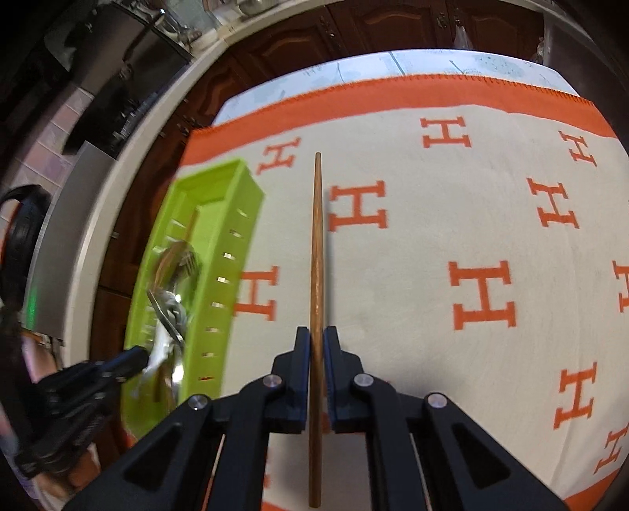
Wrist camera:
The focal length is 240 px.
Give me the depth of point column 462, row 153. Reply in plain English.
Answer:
16.3 cm, roughly.
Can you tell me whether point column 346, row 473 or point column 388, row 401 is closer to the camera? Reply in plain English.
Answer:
Looks like point column 388, row 401.
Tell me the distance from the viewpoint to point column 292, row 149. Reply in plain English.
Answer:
The camera is 23.6 cm from point column 292, row 149.
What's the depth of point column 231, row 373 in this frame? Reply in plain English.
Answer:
Somewhere near 18.1 cm.
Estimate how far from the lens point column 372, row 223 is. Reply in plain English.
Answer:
Its depth is about 17.6 cm.
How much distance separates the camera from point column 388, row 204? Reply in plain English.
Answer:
The camera is 17.6 cm from point column 388, row 204.
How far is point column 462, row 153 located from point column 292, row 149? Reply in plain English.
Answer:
17.1 cm
